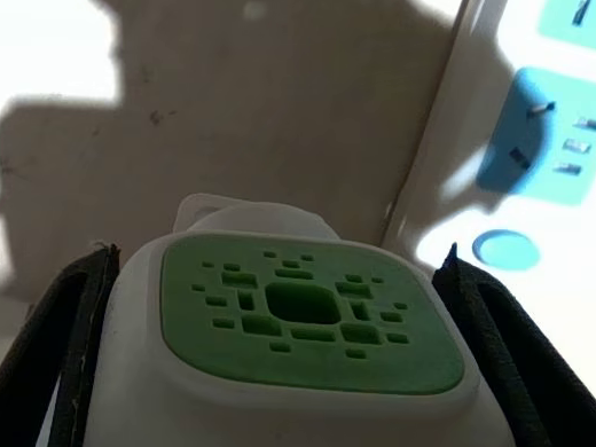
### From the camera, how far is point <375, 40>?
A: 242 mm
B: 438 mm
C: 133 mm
A

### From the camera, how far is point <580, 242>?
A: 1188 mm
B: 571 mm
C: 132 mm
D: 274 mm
D

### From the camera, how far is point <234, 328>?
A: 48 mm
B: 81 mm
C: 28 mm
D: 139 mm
B

